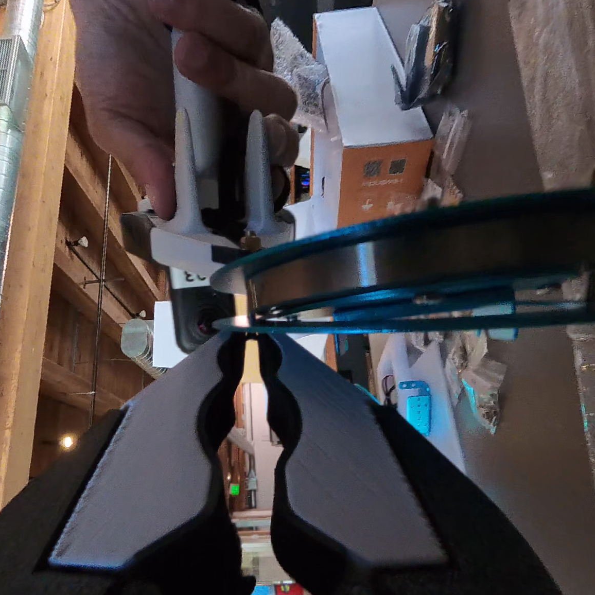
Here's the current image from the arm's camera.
So how far away from us is the disc assembly at [450, 256] in this picture?
~0.076 metres.
How far back from the lens is the small metal pin at [251, 331]?
~0.113 metres.
Relative to the camera, is the brown table at [509, 486] nearer than the orange-and-white box at [369, 111]?
Yes.
Is the spot at pixel [460, 255] in front of the spot at pixel [494, 113], as seen from the camera?
Yes.
Let me know the depth of the spot at pixel [525, 573].
~0.060 metres.
What's the camera depth reading for the spot at pixel [186, 374]?
~0.100 metres.
So which is further, the spot at pixel [338, 477] or the spot at pixel [211, 109]?
The spot at pixel [211, 109].
